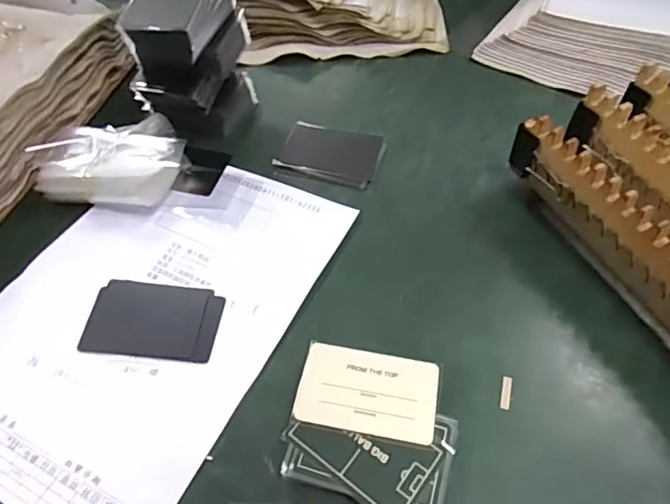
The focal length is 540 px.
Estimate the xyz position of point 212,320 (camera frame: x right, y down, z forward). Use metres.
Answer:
(-0.089, 0.050, 0.393)

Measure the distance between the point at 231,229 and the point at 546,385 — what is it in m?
0.261

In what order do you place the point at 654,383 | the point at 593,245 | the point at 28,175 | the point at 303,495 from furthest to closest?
the point at 28,175, the point at 593,245, the point at 654,383, the point at 303,495

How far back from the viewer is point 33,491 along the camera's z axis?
1.053 ft

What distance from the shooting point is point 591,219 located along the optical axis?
384 millimetres

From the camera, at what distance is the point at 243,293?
407 millimetres

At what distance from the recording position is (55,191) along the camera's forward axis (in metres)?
0.442

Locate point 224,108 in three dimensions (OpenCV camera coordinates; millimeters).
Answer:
(-103, -133, 502)

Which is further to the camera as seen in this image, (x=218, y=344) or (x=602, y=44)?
(x=602, y=44)

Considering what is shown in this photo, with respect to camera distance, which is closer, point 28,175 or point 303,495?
point 303,495

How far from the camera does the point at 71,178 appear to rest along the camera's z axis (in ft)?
1.441

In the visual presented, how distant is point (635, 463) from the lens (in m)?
0.328

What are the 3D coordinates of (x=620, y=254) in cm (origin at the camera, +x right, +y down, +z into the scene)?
(19.6, 0.2, 37.2)

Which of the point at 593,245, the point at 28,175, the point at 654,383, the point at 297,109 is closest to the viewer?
the point at 654,383

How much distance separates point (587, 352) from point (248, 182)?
0.295m

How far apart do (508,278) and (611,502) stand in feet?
0.515

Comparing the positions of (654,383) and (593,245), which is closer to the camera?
(654,383)

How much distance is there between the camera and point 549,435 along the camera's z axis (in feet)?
1.111

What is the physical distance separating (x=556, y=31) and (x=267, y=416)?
464 mm

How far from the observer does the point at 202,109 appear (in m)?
0.480

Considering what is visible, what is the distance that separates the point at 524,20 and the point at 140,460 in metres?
0.535

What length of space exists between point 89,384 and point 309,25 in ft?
1.354

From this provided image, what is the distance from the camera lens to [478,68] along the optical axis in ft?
1.825
